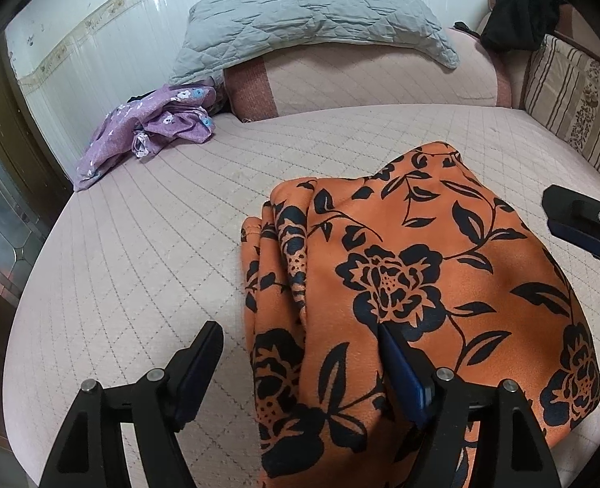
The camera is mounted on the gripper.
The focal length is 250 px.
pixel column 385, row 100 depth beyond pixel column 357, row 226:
32.8 centimeters
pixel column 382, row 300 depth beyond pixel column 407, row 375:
5.8 centimeters
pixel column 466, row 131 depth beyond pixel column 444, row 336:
24.1 centimeters
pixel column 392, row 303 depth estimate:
13.3 centimeters
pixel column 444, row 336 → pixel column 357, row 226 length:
8.8 centimeters
